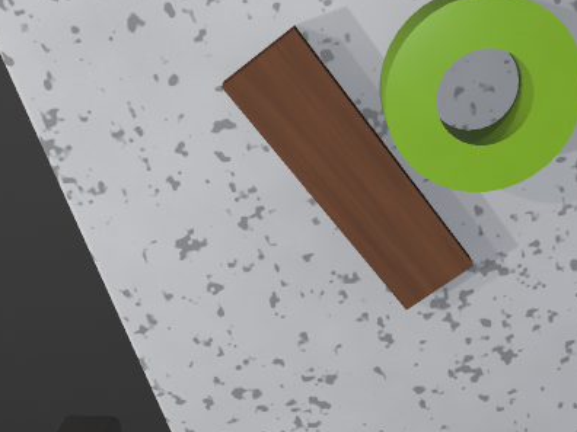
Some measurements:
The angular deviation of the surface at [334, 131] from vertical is 90 deg.
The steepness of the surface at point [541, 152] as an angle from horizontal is 0 deg.
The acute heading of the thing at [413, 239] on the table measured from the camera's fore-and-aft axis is 41 deg.
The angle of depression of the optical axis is 68 deg.
